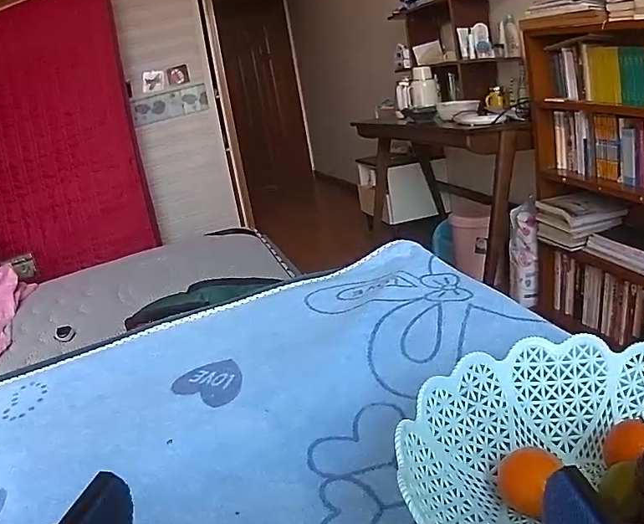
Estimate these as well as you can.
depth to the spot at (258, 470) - 0.313 m
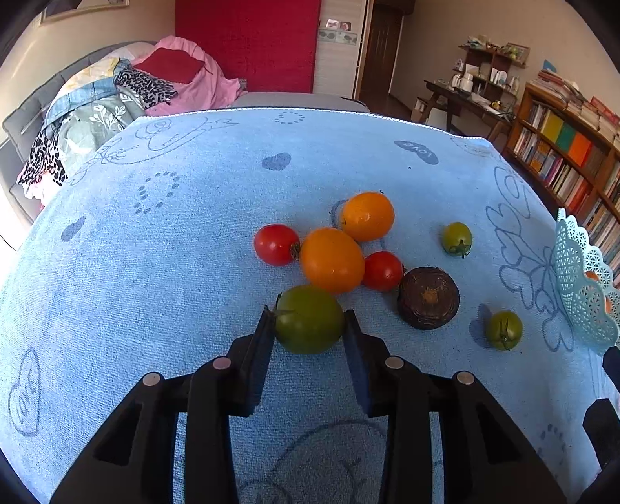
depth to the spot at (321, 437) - 0.095 m
